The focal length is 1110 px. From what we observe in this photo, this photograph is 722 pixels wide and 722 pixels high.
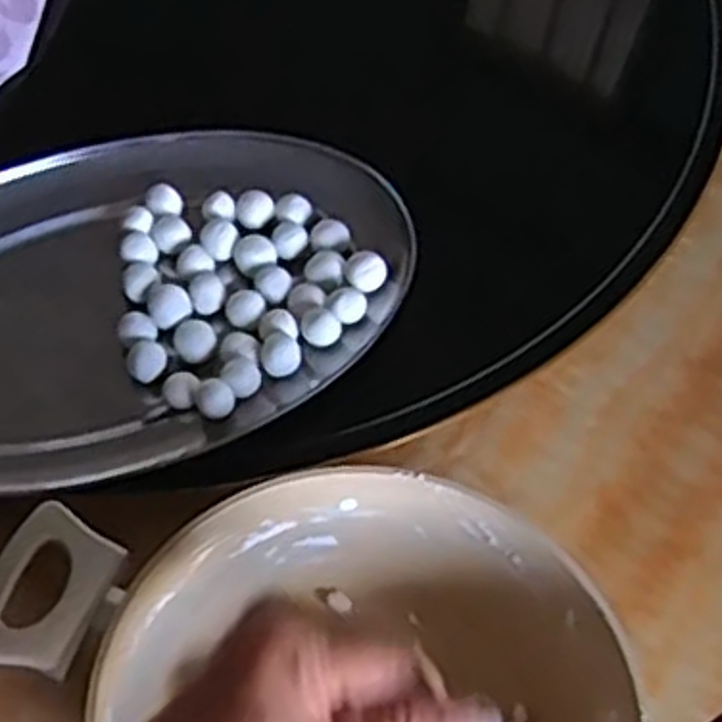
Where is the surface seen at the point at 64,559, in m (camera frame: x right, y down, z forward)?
(-0.128, 0.086, 0.464)

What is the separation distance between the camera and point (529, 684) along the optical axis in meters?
0.526

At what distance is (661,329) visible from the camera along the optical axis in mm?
660

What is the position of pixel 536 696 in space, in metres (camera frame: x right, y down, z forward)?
(0.084, 0.162, 0.524)

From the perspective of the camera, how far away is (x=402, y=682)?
334mm

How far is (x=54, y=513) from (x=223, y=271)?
0.635 ft

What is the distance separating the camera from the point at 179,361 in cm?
57.8

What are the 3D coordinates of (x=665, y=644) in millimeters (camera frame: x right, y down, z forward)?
(154, 145, 560)

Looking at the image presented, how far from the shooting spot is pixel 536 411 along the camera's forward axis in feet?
2.091

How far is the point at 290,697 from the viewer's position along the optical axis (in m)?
0.317

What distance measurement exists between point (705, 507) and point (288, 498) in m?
0.243

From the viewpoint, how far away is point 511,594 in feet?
1.686

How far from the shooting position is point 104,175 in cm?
62.6

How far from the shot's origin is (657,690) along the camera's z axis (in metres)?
0.544

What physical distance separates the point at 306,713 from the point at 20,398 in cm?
30.7
